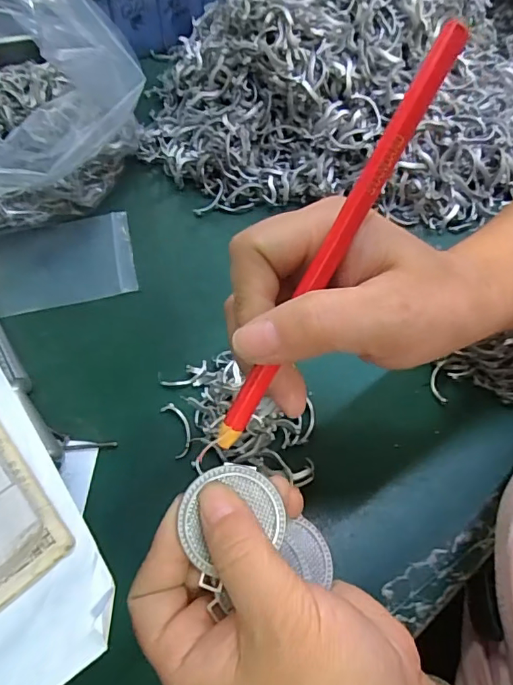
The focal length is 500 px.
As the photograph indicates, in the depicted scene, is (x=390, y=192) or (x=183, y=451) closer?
(x=183, y=451)

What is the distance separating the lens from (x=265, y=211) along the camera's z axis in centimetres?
40.5

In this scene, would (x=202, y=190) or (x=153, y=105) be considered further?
(x=153, y=105)

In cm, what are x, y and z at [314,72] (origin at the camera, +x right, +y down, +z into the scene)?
(4.5, -20.9, 38.4)

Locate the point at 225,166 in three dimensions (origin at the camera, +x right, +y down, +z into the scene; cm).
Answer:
(-2.5, -14.0, 39.7)

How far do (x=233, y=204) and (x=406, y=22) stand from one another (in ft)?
0.644

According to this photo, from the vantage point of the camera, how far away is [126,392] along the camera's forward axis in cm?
31.9

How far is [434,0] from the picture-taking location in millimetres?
404

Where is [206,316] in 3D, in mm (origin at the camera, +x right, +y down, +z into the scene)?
(-36, -18, 352)

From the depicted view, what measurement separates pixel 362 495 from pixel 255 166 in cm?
26.5

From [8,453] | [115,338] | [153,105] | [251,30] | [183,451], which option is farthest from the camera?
[153,105]

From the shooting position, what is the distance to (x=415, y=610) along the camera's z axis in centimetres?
25.5

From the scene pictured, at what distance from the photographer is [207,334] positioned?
342 mm

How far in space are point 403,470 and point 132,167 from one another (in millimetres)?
330

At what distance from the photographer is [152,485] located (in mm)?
290

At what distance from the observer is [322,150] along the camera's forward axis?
39.0 cm

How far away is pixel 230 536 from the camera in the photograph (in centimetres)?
17.2

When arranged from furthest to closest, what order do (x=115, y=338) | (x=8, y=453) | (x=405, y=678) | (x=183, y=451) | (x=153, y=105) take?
(x=153, y=105)
(x=115, y=338)
(x=183, y=451)
(x=8, y=453)
(x=405, y=678)

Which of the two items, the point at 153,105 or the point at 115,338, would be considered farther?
the point at 153,105

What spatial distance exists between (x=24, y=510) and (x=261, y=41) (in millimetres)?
353

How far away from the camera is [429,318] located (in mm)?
177

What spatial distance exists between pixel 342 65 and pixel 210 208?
15.2 cm

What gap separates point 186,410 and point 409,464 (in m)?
0.140
